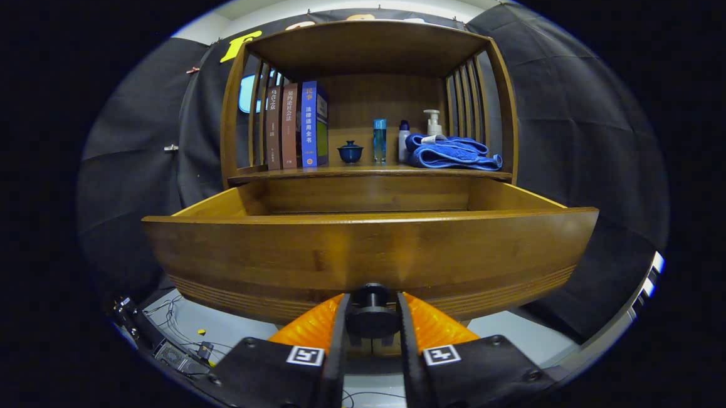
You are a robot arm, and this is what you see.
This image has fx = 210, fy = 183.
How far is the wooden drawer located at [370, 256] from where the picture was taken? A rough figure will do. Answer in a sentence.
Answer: The estimated depth of the wooden drawer located at [370, 256] from the camera is 5 inches.
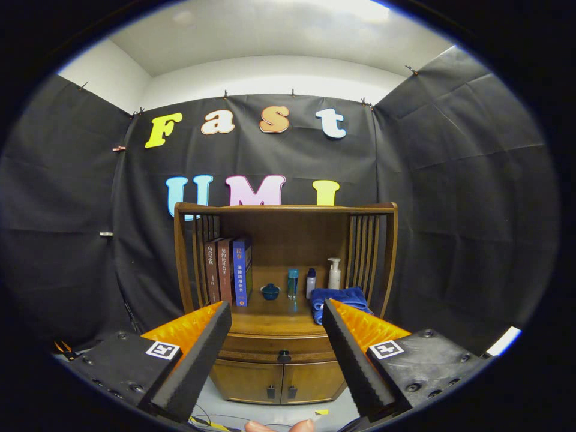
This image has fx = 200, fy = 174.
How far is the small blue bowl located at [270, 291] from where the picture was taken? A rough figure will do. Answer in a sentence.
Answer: The estimated depth of the small blue bowl located at [270, 291] from the camera is 28 inches.
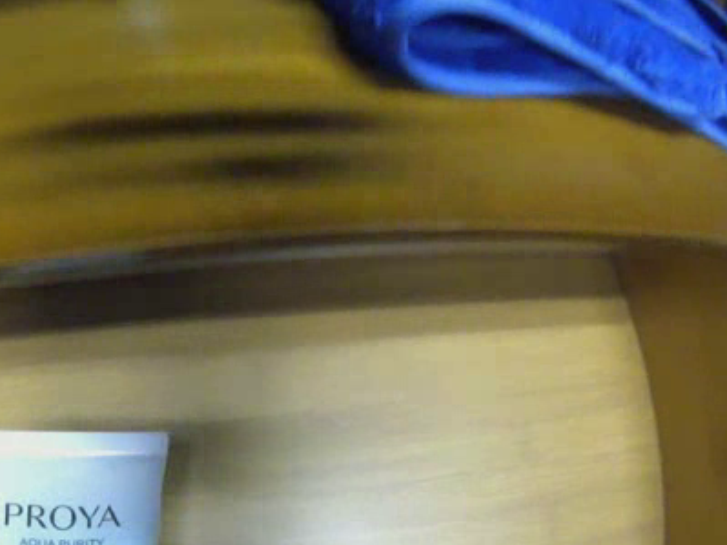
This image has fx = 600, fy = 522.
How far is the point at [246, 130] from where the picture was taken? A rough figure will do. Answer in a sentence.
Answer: The estimated depth of the point at [246, 130] from the camera is 5 inches.
